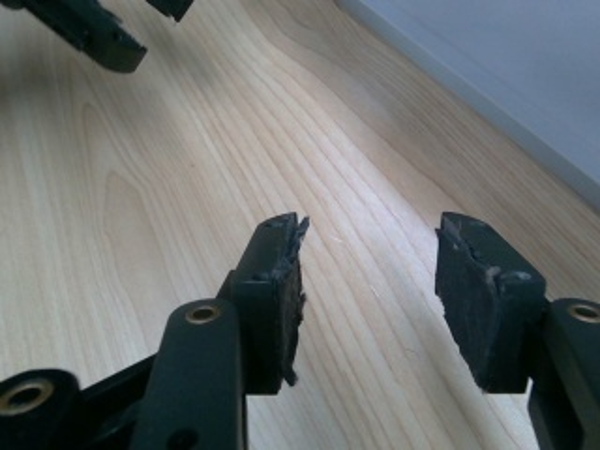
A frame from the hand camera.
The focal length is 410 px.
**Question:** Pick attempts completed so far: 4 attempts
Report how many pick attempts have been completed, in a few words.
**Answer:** 4 attempts

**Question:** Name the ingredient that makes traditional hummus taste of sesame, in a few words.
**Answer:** Tahini

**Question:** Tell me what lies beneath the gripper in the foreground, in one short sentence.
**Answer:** A wood-grain surface is under the gripper.

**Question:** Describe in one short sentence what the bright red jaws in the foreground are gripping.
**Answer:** The jaws in the foreground are black, not red, and they aren't gripping anything.

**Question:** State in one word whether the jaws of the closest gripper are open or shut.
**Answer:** Open

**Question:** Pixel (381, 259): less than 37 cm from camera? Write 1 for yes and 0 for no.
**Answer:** 1

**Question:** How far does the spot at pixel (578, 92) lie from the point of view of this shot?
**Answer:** It's roughly 15 cm from the lens.

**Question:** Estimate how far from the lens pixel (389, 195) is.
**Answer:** It's roughly 16 cm from the lens.

